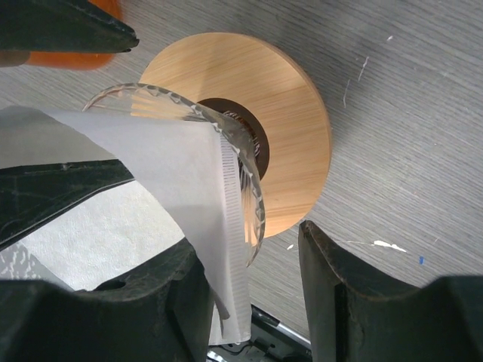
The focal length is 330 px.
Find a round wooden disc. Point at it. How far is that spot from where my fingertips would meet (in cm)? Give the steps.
Where the fingertips would meet: pixel (258, 224), depth ≈ 14.9 cm
Round wooden disc: pixel (223, 65), depth ≈ 16.3 cm
Ahead = object depth − fingertip depth = 16.3 − 14.9 = 1.4 cm
Right of the fingertips ≈ -1.8 cm
Down from the fingertips ≈ -7.8 cm
Distance = √(ahead² + right² + down²) = √(1.4² + (-1.8)² + (-7.8)²) = 8.1 cm
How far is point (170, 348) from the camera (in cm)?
6.9
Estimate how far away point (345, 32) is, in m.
0.224
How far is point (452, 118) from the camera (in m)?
0.225
